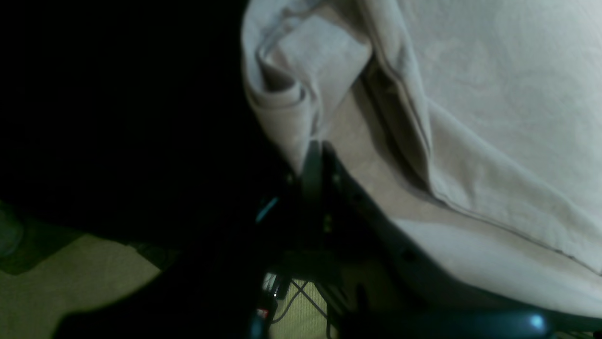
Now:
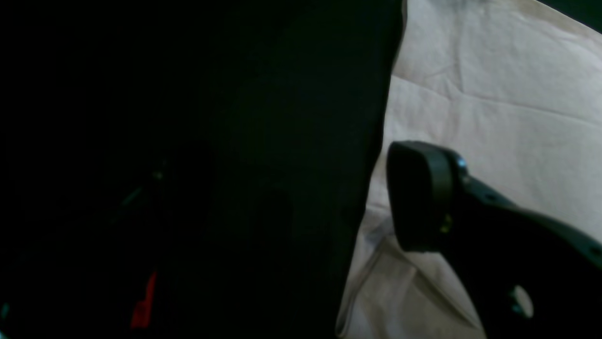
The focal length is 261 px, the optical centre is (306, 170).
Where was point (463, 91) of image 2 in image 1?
out of view
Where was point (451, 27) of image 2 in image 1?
out of view
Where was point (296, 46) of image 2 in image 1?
out of view
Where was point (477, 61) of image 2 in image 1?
out of view
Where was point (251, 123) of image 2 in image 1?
out of view
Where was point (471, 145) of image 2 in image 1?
out of view
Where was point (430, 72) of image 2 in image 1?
out of view
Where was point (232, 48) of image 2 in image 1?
out of view
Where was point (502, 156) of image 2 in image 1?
out of view
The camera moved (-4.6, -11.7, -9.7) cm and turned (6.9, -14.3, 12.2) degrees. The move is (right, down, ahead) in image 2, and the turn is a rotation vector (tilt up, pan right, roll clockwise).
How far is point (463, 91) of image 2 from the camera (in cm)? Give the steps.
Same point in image 1: out of view, so can't triangulate
Depth by eye ~ 23.6 cm
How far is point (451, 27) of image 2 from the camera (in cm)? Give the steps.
Same point in image 1: out of view, so can't triangulate
Depth by eye ~ 24.2 cm
